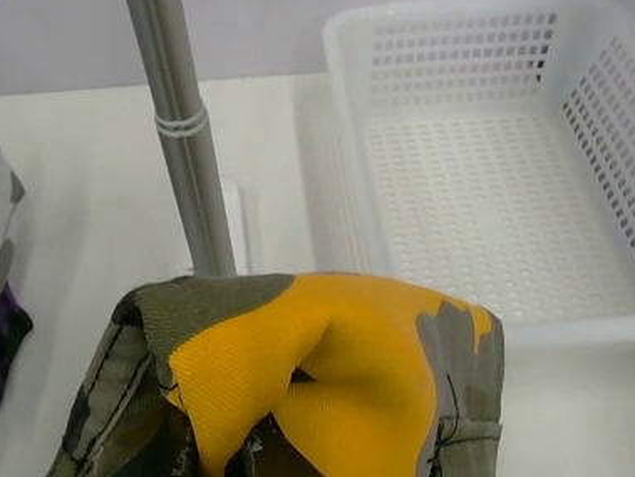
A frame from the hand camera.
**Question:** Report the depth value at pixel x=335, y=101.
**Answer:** 533mm

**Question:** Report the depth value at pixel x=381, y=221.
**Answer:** 456mm

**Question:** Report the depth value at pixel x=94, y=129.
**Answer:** 657mm

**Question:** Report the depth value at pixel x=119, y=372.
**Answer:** 131mm

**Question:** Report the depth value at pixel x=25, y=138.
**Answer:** 647mm

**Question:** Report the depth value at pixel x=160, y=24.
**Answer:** 241mm

